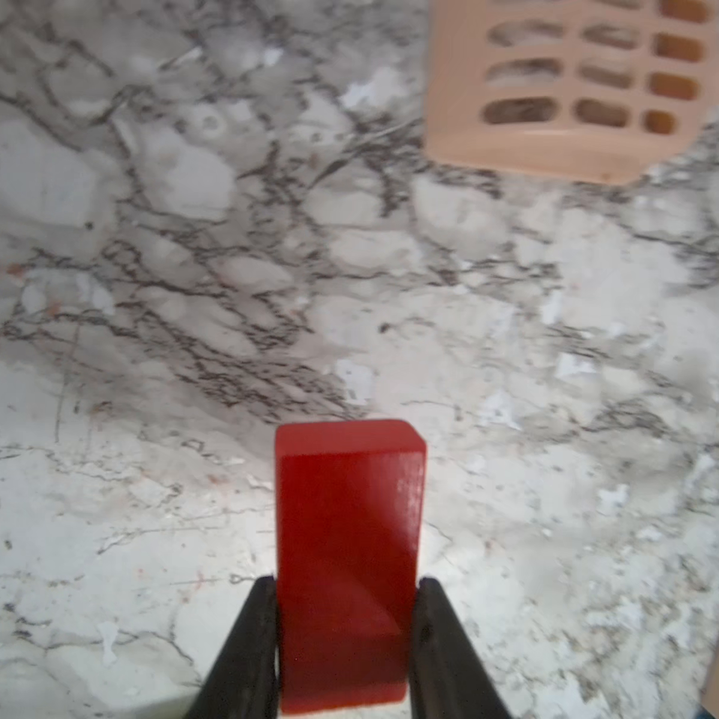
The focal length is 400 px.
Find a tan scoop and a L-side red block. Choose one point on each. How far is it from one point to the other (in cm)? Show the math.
Tan scoop: at (574, 88), depth ≈ 12.5 cm
L-side red block: at (350, 468), depth ≈ 7.6 cm
Difference across the image ≈ 12.2 cm
Depth difference = 12.5 − 7.6 = 4.9 cm
Total distance = √(difference across the image² + depth difference²) = √(12.2² + 4.9²) = 13.1 cm
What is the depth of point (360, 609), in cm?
8.2
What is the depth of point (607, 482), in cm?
17.5
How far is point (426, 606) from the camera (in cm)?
8.1
